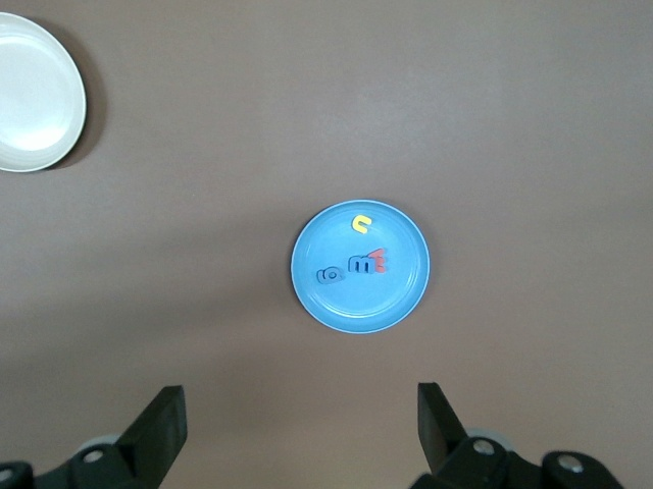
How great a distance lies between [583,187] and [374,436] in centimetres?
49.8

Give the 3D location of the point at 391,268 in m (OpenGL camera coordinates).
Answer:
(0.092, -0.033, -0.583)

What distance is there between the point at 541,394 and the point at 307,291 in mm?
413

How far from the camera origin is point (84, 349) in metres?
0.611

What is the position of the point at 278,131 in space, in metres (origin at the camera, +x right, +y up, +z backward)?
(-0.071, 0.160, -0.551)

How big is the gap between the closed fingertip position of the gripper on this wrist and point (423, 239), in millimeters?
424

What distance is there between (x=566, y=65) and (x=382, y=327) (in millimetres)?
445

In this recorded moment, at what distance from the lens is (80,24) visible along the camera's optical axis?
522 mm

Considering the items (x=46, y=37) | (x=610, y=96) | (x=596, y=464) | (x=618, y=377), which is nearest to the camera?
(x=596, y=464)

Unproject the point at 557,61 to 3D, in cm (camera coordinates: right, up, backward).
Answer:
(31.3, 25.2, -53.4)

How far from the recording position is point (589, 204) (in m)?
0.571

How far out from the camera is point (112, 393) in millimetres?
625

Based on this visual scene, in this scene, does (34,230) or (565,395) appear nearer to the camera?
(34,230)

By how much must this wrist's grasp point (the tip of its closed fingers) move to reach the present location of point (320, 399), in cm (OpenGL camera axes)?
(-0.2, -18.6, -46.6)

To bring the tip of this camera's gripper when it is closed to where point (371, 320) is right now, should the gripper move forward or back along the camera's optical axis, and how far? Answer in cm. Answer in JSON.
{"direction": "forward", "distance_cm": 42.5}

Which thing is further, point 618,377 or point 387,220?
point 618,377

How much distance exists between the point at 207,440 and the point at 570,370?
1.956ft

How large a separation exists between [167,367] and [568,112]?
702 millimetres

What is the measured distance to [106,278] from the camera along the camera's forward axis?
0.590 meters

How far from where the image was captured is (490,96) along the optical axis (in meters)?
0.543

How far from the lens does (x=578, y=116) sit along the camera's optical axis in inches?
21.56

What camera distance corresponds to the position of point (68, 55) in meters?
0.512

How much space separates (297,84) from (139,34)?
221 mm

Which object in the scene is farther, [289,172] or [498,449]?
[289,172]

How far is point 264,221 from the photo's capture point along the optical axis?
575 millimetres

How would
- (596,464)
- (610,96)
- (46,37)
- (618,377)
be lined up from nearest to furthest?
(596,464), (46,37), (610,96), (618,377)

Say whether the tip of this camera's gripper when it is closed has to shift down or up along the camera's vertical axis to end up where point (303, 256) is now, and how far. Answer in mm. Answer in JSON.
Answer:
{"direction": "up", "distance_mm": 45}
